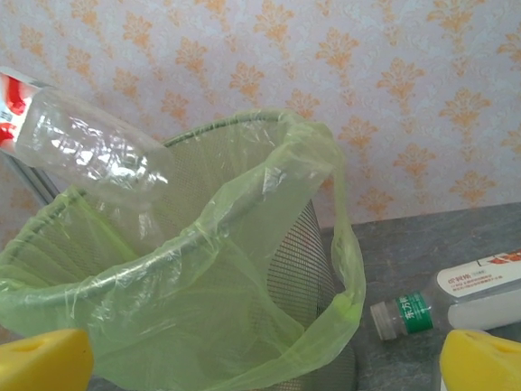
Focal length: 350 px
If I flick the white-capped bottle at 61,135 sideways toward whichever left-or-right border of the image is farthest, does it go right or left?
[1] left
[2] right

[2]

On which side of the white-capped bottle at 61,135, right or left as the camera sees it, should a brace go so it doesn't tip when the gripper pulls it sideways?
[1] left
[2] right

[2]

